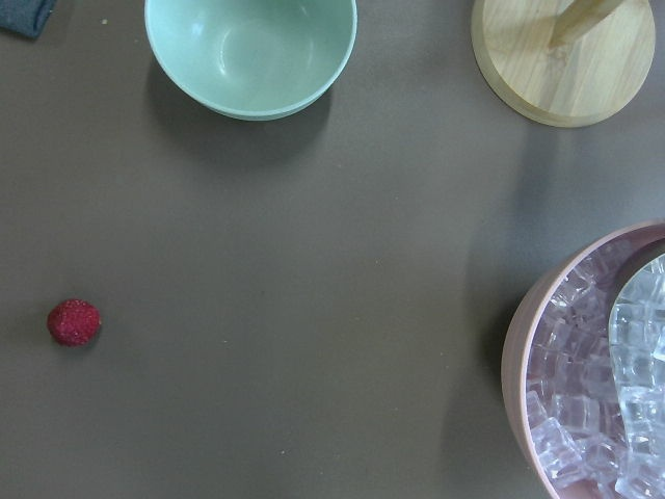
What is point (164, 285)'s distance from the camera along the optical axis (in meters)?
0.345

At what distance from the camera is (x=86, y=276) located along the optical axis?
0.341 meters

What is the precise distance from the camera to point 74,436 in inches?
13.06

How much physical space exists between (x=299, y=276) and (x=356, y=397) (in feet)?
0.323

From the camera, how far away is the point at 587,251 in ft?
0.891

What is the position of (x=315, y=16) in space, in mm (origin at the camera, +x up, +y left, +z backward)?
(166, 13, -344)

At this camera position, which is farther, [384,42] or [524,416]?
[384,42]

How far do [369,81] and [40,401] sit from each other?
1.088 ft

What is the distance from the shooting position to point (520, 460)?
1.175 ft

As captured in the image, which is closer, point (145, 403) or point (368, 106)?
point (145, 403)

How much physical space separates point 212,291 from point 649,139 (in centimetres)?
36.6

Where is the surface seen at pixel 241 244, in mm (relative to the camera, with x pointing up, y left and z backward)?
(2, 68, -352)

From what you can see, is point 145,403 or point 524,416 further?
point 145,403

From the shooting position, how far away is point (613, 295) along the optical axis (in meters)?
0.280

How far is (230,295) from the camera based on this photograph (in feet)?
1.145

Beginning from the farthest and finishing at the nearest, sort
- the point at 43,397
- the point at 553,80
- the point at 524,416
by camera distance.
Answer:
1. the point at 553,80
2. the point at 43,397
3. the point at 524,416

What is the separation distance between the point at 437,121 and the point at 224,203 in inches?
6.89

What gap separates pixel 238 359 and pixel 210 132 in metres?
0.168

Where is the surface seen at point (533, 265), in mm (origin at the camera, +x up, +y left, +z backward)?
(-14, -154, -371)

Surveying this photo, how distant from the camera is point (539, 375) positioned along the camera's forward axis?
1.103 ft

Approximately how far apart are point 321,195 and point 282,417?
0.538 ft

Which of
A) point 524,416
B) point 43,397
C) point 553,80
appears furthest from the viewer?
point 553,80

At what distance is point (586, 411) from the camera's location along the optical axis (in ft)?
1.016
